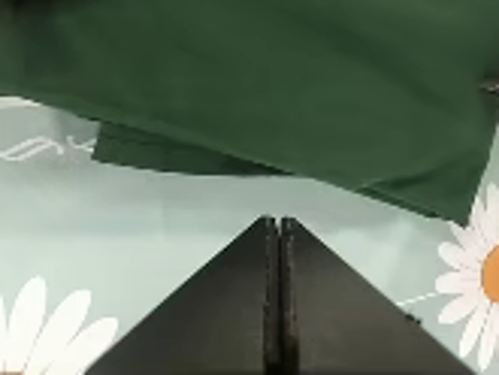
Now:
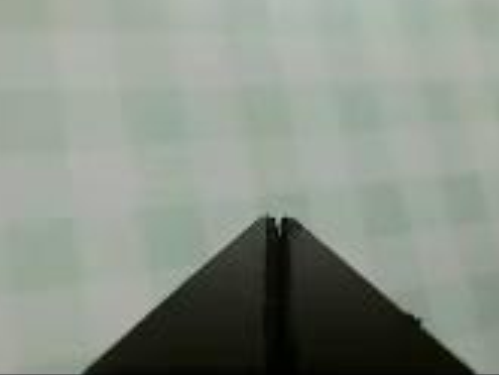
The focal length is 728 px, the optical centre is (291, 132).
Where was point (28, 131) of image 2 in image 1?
out of view
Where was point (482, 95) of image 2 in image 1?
out of view
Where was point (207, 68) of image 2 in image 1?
out of view
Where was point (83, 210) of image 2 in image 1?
out of view
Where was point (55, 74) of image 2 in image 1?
out of view
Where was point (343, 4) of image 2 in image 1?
out of view
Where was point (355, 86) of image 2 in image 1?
out of view
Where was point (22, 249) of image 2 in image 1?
out of view
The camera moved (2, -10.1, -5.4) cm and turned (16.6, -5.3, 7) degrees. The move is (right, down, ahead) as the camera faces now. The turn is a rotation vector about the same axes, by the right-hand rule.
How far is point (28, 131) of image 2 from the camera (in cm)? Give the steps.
Match in image 1: out of view, so can't triangulate
Depth: about 41.9 cm
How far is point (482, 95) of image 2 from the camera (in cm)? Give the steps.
Match in image 1: out of view, so can't triangulate
Depth: about 58.7 cm
